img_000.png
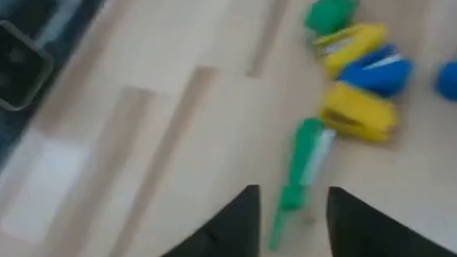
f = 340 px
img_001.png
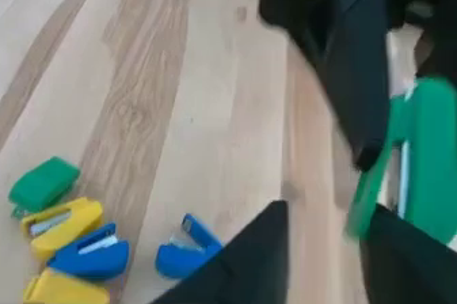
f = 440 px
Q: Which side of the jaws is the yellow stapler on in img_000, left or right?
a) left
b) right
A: b) right
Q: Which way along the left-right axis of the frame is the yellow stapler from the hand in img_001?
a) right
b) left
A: b) left
